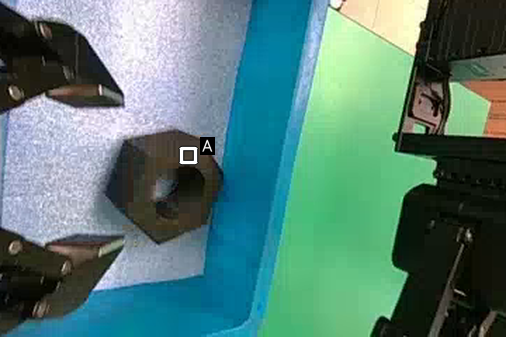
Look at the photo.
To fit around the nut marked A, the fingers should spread 11.1 cm.
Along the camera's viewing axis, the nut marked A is 28.2 cm out.
